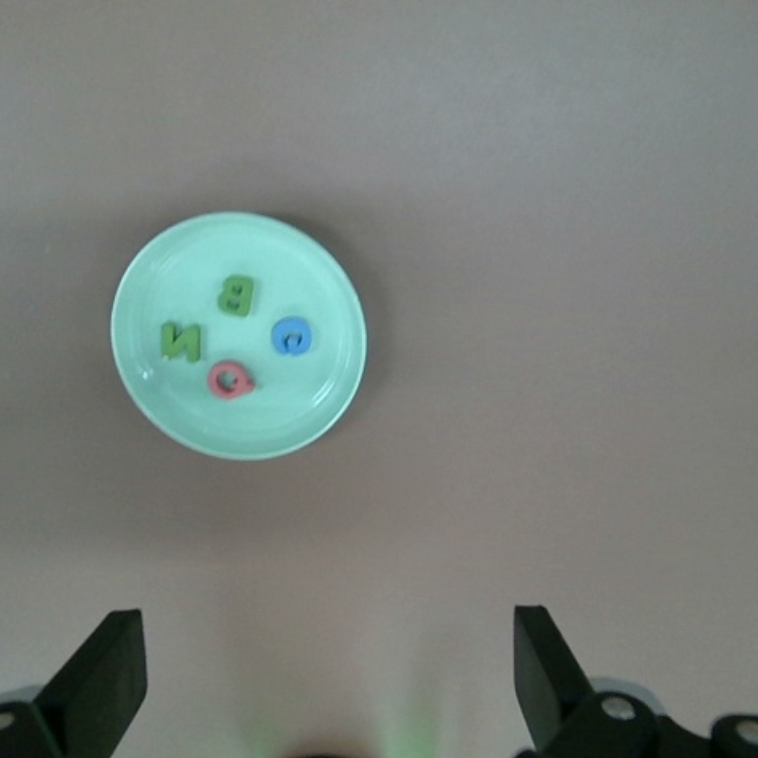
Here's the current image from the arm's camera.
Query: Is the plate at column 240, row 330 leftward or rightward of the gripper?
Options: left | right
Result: left
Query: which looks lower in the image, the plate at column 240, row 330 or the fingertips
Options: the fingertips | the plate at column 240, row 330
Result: the fingertips
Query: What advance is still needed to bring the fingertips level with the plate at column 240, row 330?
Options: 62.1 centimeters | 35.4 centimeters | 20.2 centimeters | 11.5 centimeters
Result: 35.4 centimeters
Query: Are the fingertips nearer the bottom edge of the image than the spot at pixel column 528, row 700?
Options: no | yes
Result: no
